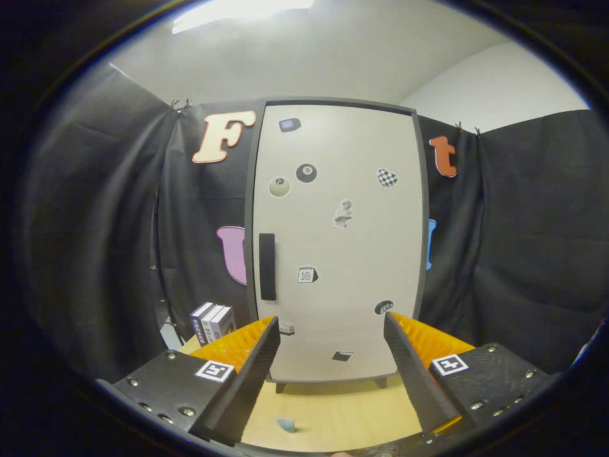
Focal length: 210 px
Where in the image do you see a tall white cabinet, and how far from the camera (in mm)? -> (x=336, y=241), 358 mm
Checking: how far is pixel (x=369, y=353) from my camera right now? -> approximately 360 mm
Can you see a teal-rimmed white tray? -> no
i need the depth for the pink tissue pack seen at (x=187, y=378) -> I can't spot any pink tissue pack.
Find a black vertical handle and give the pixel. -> (x=267, y=266)
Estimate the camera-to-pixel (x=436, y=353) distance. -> approximately 71 mm
